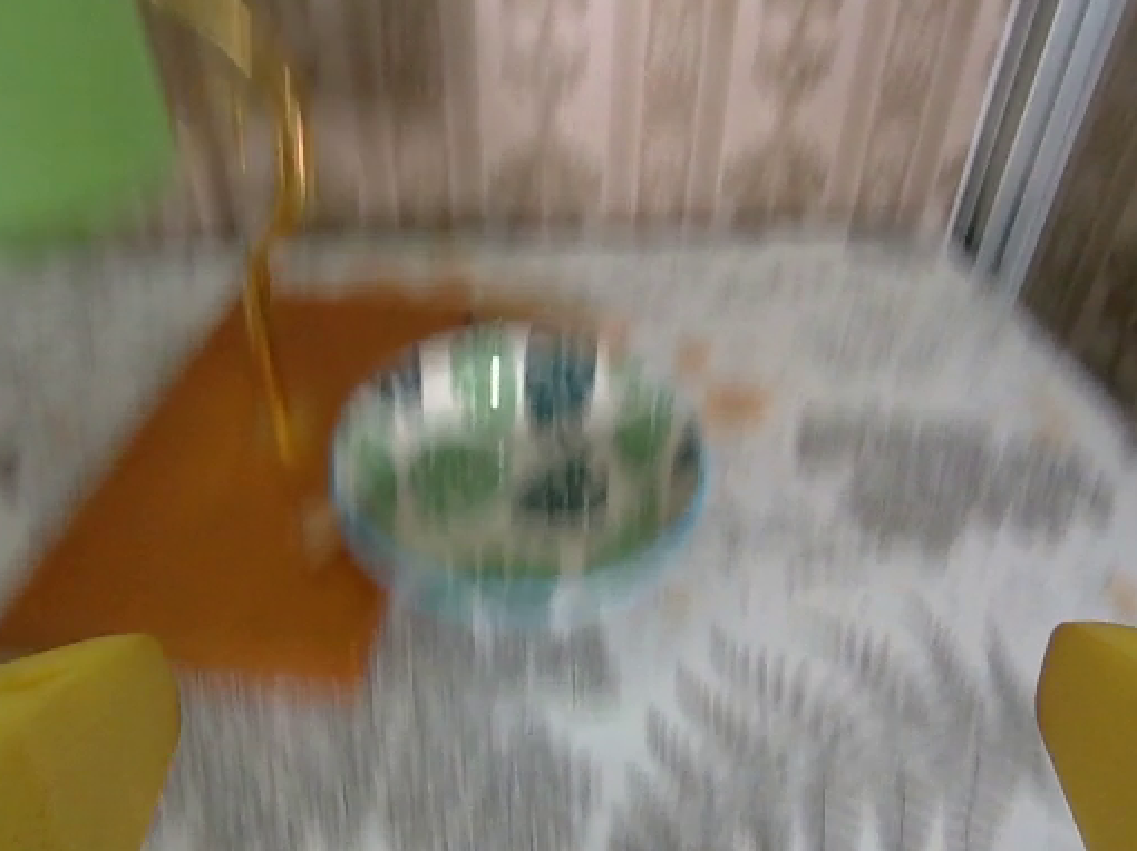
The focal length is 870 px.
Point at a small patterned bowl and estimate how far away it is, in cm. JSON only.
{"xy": [520, 466], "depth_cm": 33.7}
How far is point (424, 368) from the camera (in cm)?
32.4
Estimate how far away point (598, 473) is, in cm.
33.0
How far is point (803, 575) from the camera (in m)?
0.316
